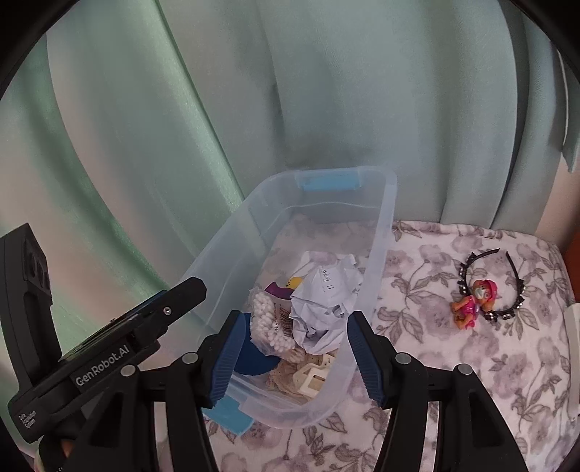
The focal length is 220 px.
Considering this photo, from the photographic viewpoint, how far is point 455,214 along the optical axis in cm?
31.3

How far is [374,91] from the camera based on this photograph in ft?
0.702

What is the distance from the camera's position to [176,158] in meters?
0.299

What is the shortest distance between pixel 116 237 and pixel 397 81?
17.79 inches

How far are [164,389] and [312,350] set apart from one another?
0.184 metres

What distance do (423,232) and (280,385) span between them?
35.3cm

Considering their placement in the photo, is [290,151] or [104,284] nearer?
[104,284]

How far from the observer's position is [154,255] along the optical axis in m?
0.266

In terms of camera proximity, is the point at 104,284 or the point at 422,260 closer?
the point at 104,284

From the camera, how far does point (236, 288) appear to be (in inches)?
12.20

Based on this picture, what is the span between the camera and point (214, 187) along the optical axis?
365mm

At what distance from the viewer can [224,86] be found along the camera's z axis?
0.848ft

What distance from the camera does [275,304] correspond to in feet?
0.768

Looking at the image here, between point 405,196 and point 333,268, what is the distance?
22.1 centimetres

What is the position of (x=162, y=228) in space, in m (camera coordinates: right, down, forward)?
(-0.181, -0.037, 0.269)

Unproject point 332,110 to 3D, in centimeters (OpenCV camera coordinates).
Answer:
(5.3, -20.0, 25.6)

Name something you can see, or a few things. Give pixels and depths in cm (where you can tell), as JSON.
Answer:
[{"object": "floral cloth", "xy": [473, 361]}, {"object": "pink toy pup", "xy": [475, 300], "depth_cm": 22.4}, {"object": "black beaded headband", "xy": [506, 315]}]

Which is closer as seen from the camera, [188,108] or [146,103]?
[146,103]
